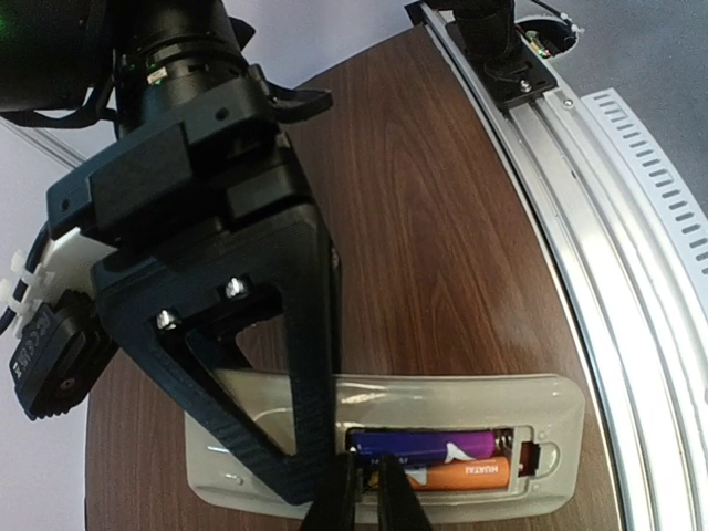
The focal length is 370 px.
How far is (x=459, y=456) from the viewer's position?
0.311ft

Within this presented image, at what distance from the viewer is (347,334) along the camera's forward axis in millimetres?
312

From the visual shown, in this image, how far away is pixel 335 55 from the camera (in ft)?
1.691

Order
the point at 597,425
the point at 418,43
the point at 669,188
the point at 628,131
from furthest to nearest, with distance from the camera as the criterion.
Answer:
1. the point at 418,43
2. the point at 628,131
3. the point at 669,188
4. the point at 597,425

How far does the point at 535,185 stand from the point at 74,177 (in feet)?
1.002

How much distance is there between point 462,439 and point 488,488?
2.0 centimetres

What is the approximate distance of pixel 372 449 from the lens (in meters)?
0.094

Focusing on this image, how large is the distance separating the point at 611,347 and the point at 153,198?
0.261m

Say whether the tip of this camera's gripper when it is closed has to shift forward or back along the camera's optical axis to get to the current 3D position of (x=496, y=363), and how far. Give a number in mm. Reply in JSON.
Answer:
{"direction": "forward", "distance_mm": 152}

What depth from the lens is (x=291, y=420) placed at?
101mm

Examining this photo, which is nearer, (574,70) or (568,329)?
(568,329)

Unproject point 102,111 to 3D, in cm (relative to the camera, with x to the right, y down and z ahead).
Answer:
(-10.2, -6.5, 11.1)

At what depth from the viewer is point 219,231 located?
84 millimetres

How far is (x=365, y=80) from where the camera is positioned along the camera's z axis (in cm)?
45.3

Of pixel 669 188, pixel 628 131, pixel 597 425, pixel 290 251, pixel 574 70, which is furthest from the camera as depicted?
pixel 574 70

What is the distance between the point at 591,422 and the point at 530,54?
1.170 feet

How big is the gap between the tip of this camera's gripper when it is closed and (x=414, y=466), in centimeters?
1.4

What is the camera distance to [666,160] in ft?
0.743

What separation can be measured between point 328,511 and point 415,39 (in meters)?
0.542

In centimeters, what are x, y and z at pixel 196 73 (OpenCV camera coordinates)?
(-5.4, -6.6, 10.0)

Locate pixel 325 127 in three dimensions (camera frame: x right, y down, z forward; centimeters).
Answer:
(-4.8, -18.9, 44.7)

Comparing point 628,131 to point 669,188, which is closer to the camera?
point 669,188

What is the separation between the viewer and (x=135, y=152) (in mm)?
69

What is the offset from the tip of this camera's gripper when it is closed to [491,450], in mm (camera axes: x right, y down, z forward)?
(36, -2, 3)

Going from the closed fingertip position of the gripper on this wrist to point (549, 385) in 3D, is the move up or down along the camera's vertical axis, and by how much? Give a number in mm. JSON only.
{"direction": "up", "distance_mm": 20}

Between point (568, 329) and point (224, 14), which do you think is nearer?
point (224, 14)

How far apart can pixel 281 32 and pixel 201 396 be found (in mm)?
565
